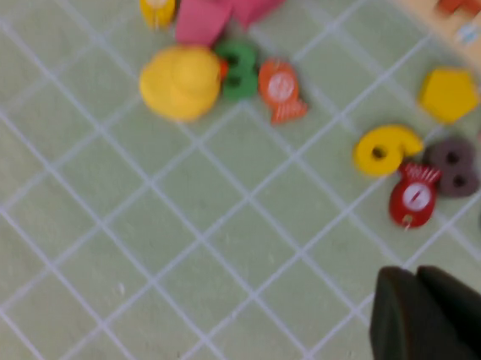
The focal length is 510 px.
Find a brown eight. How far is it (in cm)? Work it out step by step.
Pixel: (451, 166)
Opposite edges: (441, 138), (468, 195)
Size in the image = √((468 − 441)² + (195 − 138)²) = 63 px
Real size ≈ 3.9 cm
Distance = focal length × real size ÷ size in the image = 510 × 3.9 ÷ 63 = 31.6 cm
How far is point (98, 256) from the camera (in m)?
0.323
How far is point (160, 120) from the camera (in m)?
0.331
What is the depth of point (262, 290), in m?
0.322
